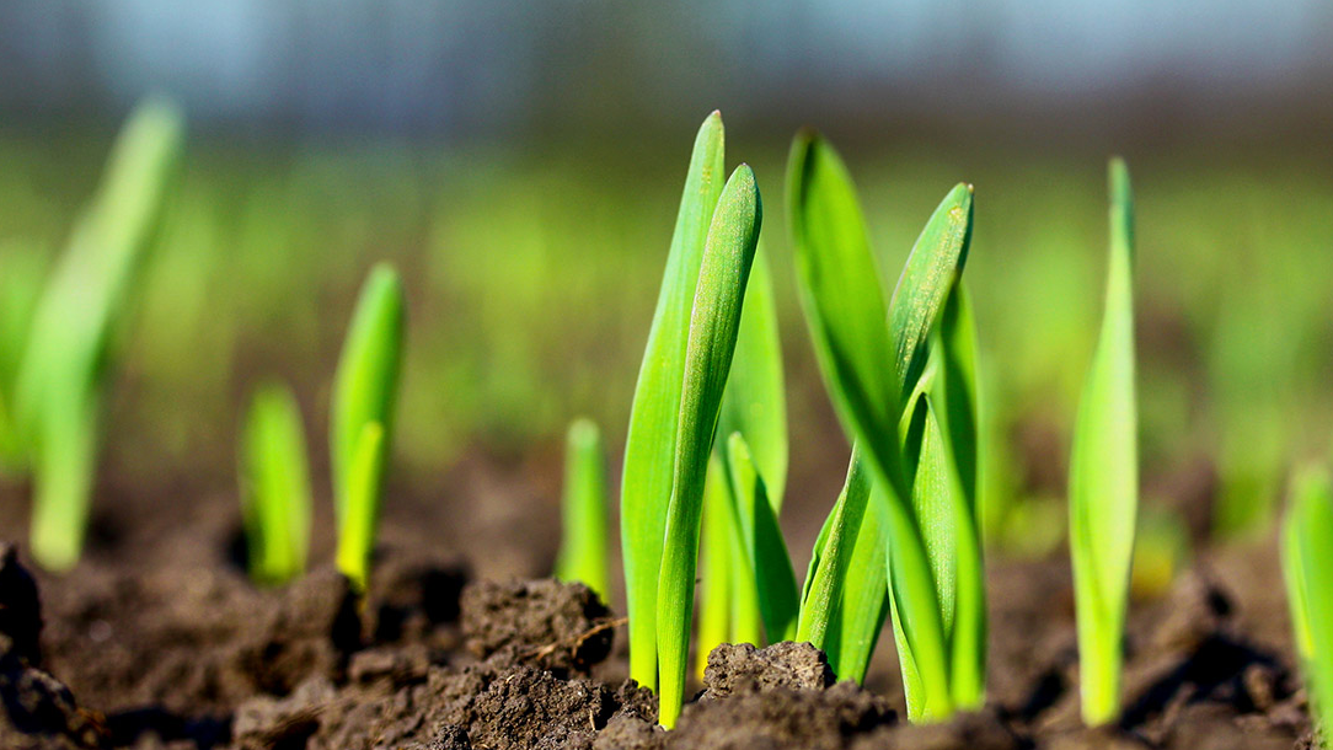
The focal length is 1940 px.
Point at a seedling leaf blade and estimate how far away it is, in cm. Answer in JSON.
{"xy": [1108, 476], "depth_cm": 23.5}
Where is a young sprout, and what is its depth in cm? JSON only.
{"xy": [685, 410], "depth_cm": 22.6}
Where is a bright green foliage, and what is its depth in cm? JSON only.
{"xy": [873, 402], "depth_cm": 20.8}
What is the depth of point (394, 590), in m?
0.307
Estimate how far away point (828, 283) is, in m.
0.203
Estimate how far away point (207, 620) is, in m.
0.303
